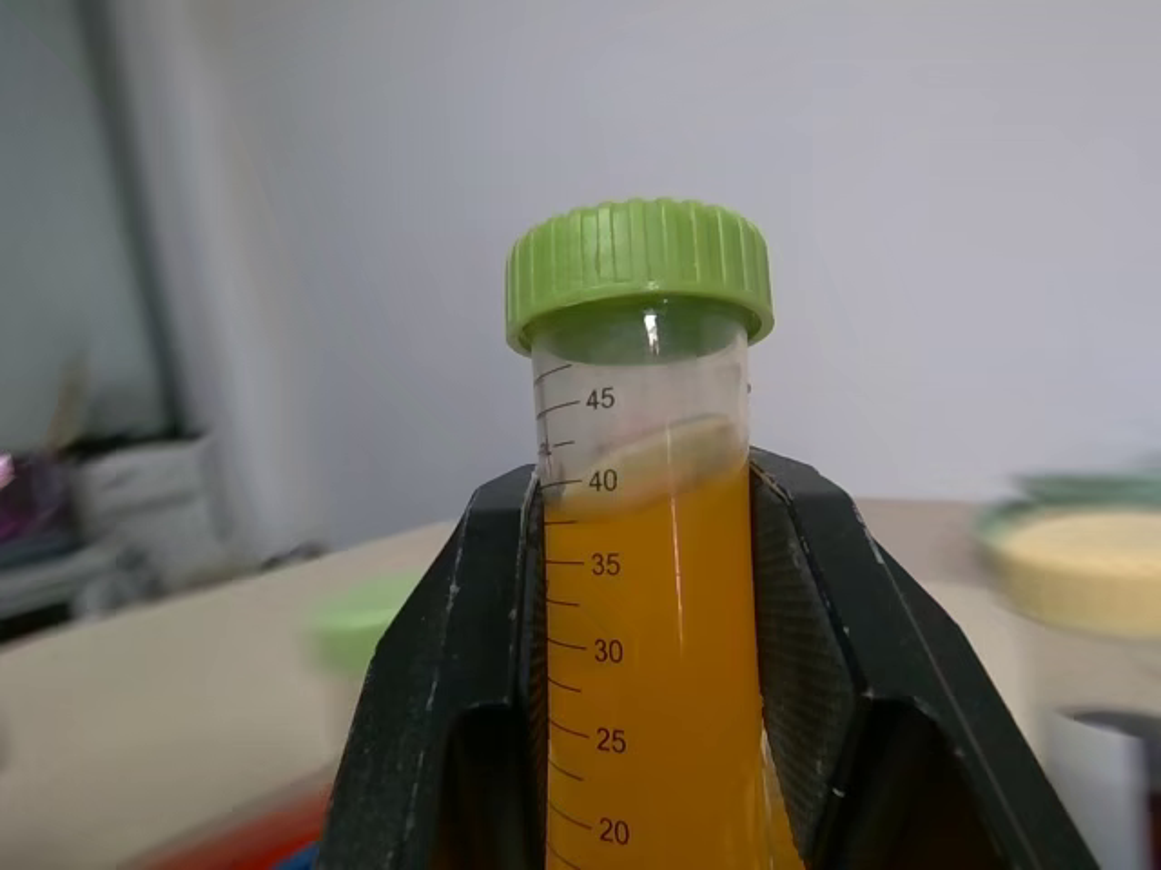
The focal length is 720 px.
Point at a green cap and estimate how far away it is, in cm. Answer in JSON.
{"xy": [639, 249], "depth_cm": 7.5}
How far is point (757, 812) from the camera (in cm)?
8.1
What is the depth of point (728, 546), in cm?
8.1
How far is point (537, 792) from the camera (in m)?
0.062
